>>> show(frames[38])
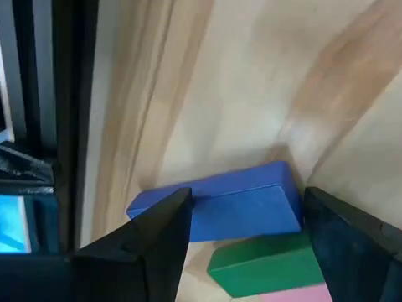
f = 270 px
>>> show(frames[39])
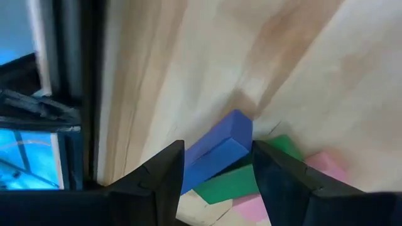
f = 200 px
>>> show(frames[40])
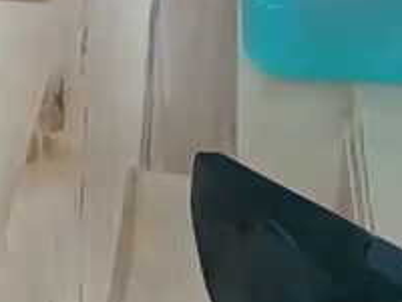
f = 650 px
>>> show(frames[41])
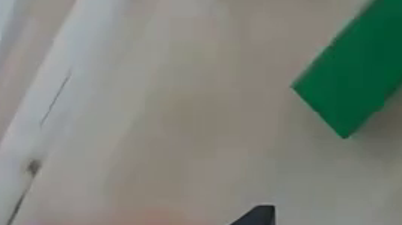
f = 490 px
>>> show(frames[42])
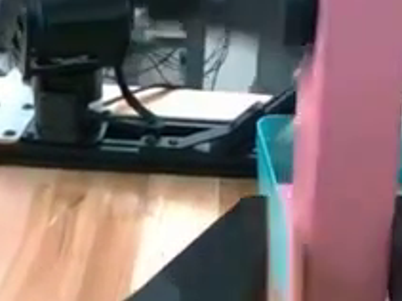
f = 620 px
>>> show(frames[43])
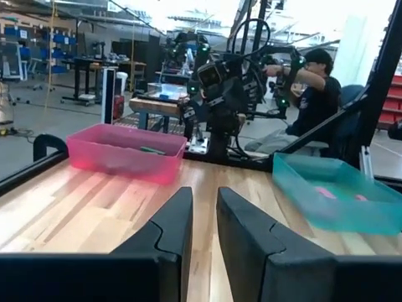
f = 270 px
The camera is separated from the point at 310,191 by 54 cm.
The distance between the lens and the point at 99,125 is 75 cm.
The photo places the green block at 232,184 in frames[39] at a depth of 12 cm.
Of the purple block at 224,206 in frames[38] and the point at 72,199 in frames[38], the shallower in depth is the purple block at 224,206 in frames[38].
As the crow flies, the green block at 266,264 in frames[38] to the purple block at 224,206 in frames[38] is 3 cm.
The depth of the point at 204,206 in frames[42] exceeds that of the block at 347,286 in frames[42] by 41 cm.
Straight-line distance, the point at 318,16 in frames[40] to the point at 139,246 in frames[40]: 12 cm.
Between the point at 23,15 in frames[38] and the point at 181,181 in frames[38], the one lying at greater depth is the point at 181,181 in frames[38].
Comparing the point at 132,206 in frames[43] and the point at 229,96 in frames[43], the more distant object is the point at 229,96 in frames[43].
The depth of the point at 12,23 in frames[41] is 22 cm.
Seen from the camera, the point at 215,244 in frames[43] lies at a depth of 41 cm.
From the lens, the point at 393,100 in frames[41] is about 16 cm away.
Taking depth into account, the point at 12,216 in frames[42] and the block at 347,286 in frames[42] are 42 cm apart.
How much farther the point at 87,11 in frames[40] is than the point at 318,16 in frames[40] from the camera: 6 cm.
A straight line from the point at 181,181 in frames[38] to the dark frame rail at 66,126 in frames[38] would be 6 cm long.
